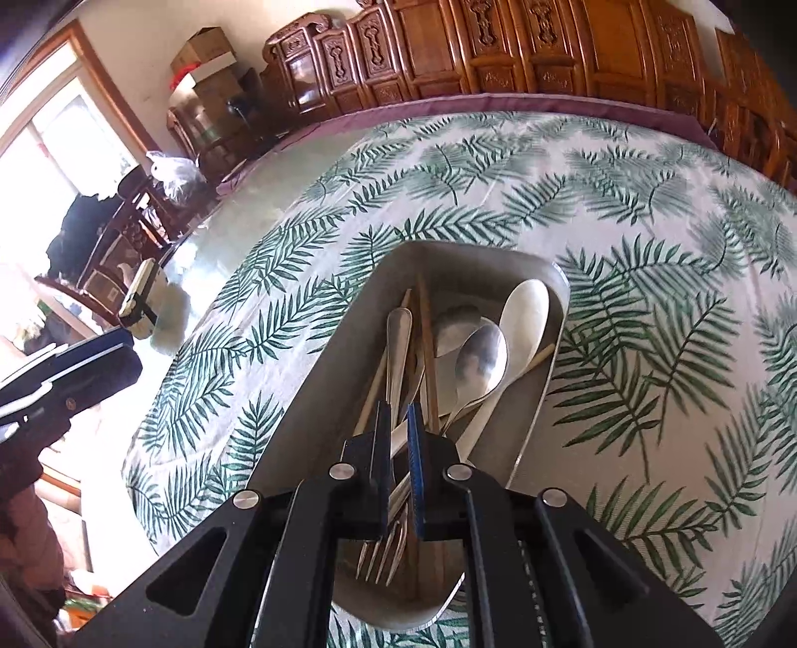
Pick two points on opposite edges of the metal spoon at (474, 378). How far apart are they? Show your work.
Real size: about 2.6 cm
Edge pixels: (455, 375), (499, 384)
Size in the image = sqrt((499 - 455)^2 + (384 - 375)^2) = 45 px
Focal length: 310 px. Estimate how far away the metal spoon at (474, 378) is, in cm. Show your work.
Depth = focal length * real size / size in the image = 310 * 2.6 / 45 = 17.9 cm
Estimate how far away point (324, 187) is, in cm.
43.6
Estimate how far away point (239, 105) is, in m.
1.115
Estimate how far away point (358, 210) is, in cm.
35.4
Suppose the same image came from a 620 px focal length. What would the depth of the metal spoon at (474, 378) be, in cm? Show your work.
Depth = focal length * real size / size in the image = 620 * 2.6 / 45 = 35.8 cm
